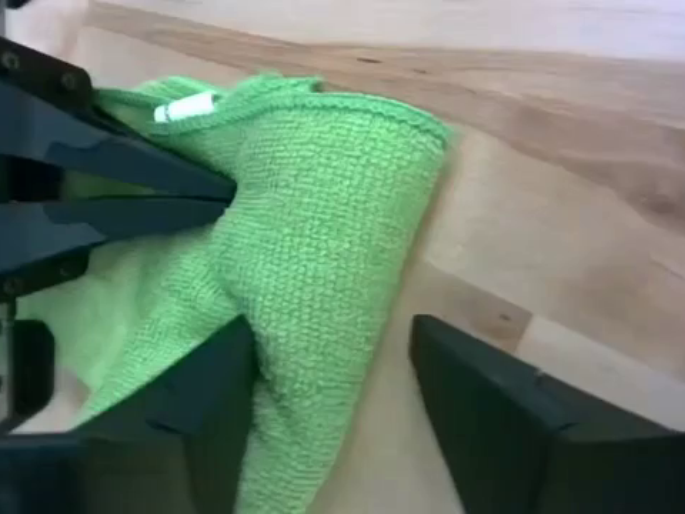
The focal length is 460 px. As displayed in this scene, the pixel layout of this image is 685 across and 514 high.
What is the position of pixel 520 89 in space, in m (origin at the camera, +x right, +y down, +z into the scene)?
(0.041, -0.039, 0.110)

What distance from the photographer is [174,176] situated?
0.407 ft

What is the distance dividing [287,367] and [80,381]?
0.122 meters

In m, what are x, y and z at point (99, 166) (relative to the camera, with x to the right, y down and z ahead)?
(-0.066, -0.025, 0.121)

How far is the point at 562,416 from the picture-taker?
0.063 meters

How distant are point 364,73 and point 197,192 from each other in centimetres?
5.7

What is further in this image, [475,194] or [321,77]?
[321,77]

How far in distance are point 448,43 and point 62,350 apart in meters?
0.172

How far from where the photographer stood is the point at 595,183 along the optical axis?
0.331ft

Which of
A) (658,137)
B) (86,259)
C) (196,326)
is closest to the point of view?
(658,137)

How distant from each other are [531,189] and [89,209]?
0.112 m

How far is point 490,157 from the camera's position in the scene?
112mm

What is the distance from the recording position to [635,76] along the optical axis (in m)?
0.099

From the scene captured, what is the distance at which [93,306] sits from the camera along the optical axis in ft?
0.546

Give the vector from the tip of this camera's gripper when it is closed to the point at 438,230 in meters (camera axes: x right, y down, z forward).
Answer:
(0.022, -0.025, 0.006)

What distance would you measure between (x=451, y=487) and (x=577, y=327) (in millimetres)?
46

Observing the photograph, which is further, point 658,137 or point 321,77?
point 321,77

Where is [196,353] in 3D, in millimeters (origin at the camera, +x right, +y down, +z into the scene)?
(-26, 17, 81)

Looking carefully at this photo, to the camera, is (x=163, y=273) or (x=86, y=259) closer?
(x=163, y=273)

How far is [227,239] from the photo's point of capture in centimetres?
11.4

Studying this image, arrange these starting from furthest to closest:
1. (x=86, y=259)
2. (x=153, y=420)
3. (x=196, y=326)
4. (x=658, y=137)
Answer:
(x=86, y=259), (x=196, y=326), (x=658, y=137), (x=153, y=420)

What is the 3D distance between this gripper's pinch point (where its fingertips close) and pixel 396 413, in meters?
0.024

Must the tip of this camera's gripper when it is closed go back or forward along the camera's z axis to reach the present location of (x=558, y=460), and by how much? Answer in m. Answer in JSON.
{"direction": "back", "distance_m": 0.051}

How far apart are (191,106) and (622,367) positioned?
133 millimetres

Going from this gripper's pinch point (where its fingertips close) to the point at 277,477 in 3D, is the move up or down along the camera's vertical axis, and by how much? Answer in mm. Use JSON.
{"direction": "down", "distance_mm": 31}

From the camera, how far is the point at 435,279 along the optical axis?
0.378 feet

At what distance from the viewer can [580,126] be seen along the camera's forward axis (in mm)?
103
